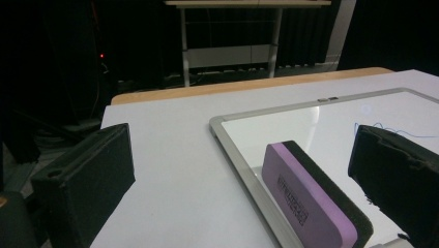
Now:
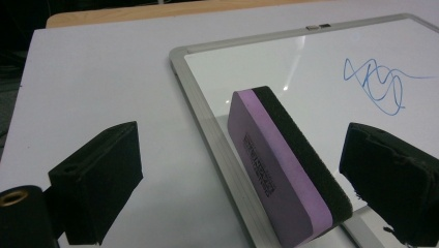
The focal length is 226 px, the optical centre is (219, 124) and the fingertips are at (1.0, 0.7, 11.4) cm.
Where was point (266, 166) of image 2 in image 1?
[298, 198]
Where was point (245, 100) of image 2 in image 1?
[277, 149]
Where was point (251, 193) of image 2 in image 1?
[287, 227]
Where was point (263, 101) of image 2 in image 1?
[291, 150]
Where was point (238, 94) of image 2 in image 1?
[271, 146]
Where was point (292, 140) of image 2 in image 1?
[317, 175]
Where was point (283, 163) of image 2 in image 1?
[312, 192]
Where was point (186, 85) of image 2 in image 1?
[225, 144]
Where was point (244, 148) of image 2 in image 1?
[278, 188]
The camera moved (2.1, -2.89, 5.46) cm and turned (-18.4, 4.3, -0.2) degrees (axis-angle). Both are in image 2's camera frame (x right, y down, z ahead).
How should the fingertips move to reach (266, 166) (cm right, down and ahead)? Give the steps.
Match in image 1: (298, 198)
Lens distortion: small
Corrected for the turn = (298, 198) rotated by (18.4, -4.3, 0.2) degrees = (276, 122)
Disparity in y = 122 − 166 = -44 px
Pixels from centre = 122 − 124 = -2 px
Depth = (focal length × move down − pixels from centre × move ahead) / disparity = (226 × (-2.89) − (-2) × 5.46) / (-44) = (-653.14 − (-10.92)) / (-44) = -642.22 / (-44) = 14.6 cm
Right of the camera = (x − centre x) × depth / focal length = (266 − 219) × 14.6 / 226 = 3.0 cm
Down from the camera = (y − centre y) × depth / focal length = (166 − 124) × 14.6 / 226 = 2.7 cm
Offset = (right, down, depth) − fingertips = (3.0, 2.7, 14.6) − (1.0, 0.7, 11.4) = (2.0, 2.0, 3.2) cm
Is that point where the fingertips would close? no
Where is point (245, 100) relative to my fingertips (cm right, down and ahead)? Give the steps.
Match in image 1: (277, 149)
Lens distortion: small
Corrected for the turn = (277, 149) rotated by (18.4, -4.3, 0.2) degrees = (260, 76)
Disparity in y = 76 − 100 = -24 px
Pixels from centre = 76 − 124 = -48 px
Depth = (focal length × move down − pixels from centre × move ahead) / disparity = (226 × (-2.89) − (-48) × 5.46) / (-24) = (-653.14 − (-262.08)) / (-24) = -391.06 / (-24) = 16.3 cm
Right of the camera = (x − centre x) × depth / focal length = (245 − 219) × 16.3 / 226 = 1.9 cm
Down from the camera = (y − centre y) × depth / focal length = (100 − 124) × 16.3 / 226 = -1.7 cm
Offset = (right, down, depth) − fingertips = (1.9, -1.7, 16.3) − (1.0, 0.7, 11.4) = (0.9, -2.4, 4.9) cm
Is that point where the fingertips would close? no
